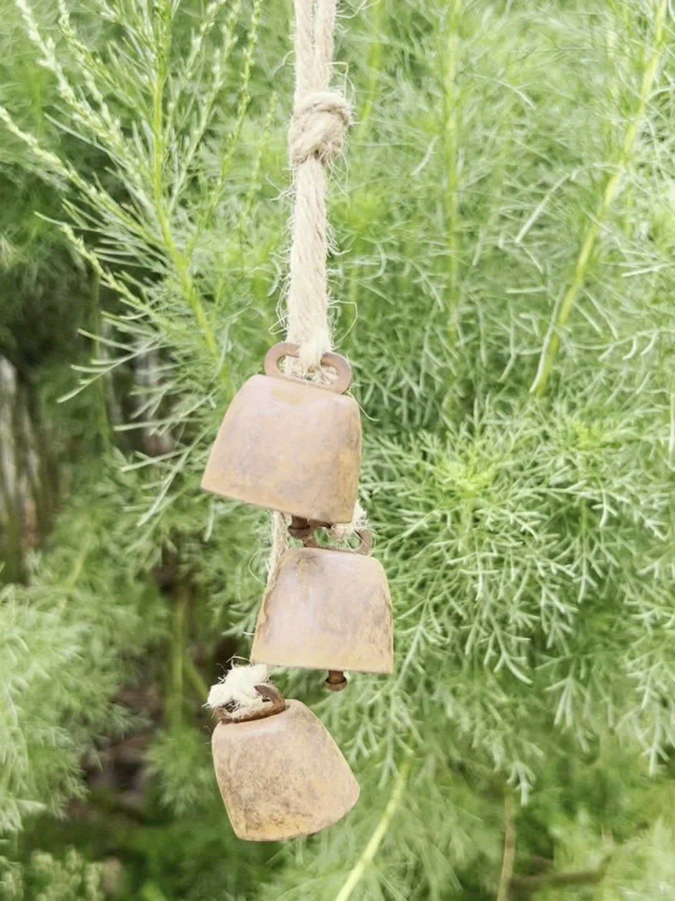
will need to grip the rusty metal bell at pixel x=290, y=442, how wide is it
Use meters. Approximately 0.056 m.
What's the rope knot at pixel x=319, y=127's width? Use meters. Somewhere near 0.019 m.
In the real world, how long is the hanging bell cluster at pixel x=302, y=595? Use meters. Best guess, 0.172 m.
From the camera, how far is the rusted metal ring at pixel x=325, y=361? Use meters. The depth is 0.473 m.
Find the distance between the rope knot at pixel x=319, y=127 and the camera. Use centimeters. 46.8 cm from the camera.
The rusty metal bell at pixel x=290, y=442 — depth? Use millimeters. I'd say 461 mm.
